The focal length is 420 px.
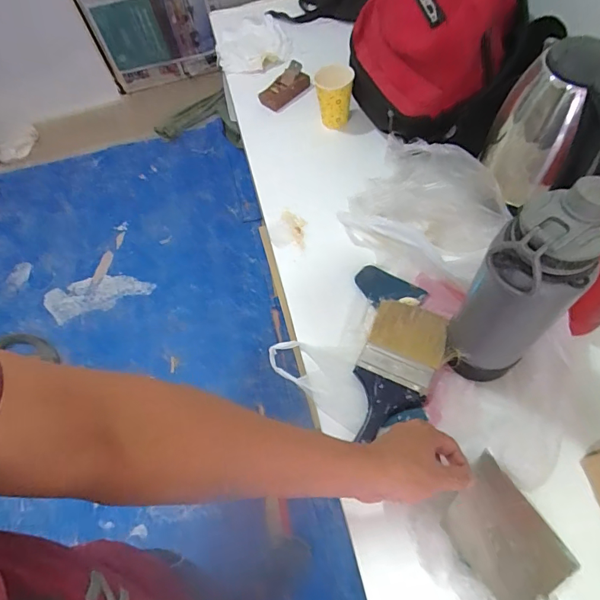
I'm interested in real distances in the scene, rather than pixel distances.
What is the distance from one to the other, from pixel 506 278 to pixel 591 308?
0.740ft

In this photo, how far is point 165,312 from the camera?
60.04 inches

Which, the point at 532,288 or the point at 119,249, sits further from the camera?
the point at 119,249

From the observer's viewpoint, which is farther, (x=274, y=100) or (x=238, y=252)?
(x=238, y=252)

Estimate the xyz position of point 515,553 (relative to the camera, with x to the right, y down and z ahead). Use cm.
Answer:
(22.5, 26.4, 44.3)

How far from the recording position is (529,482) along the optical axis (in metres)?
0.495

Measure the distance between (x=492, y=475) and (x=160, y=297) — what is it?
1.320 meters

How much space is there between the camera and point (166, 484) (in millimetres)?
332

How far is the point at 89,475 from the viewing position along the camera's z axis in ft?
0.986

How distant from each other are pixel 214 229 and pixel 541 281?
145.7cm

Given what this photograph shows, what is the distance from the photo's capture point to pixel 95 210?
5.715ft

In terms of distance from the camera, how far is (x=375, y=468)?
394 millimetres

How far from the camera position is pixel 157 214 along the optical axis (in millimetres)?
1719

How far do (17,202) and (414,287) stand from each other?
1.804 meters

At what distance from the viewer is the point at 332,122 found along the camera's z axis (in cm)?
80.0

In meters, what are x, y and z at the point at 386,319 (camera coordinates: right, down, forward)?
(0.121, 0.028, 0.591)

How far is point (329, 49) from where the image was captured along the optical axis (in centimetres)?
95.9

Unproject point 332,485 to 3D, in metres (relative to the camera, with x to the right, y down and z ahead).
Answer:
(0.031, 0.172, 0.394)

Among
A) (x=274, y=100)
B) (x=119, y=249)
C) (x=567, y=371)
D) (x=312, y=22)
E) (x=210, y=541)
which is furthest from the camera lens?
(x=119, y=249)

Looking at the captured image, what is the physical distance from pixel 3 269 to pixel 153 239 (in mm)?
602

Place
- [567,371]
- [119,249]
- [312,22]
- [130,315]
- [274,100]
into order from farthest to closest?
[119,249]
[130,315]
[312,22]
[274,100]
[567,371]

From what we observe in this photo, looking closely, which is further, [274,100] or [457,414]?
[274,100]

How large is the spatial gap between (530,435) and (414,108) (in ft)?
1.692
